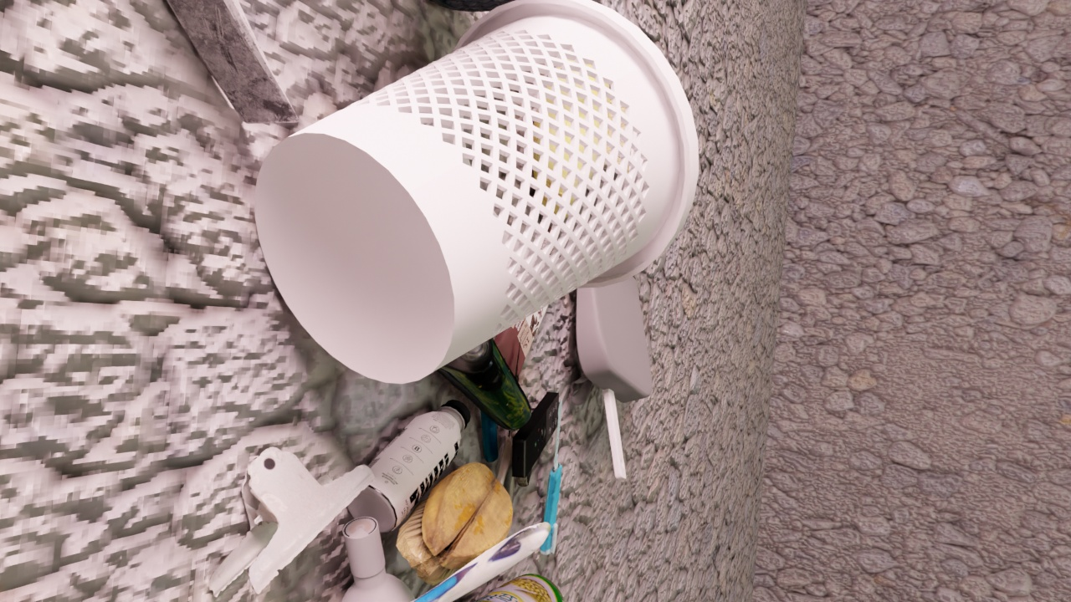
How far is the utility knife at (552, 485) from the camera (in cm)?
77.4
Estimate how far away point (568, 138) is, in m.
0.671
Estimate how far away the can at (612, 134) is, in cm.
76.2
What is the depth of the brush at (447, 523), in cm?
54.3
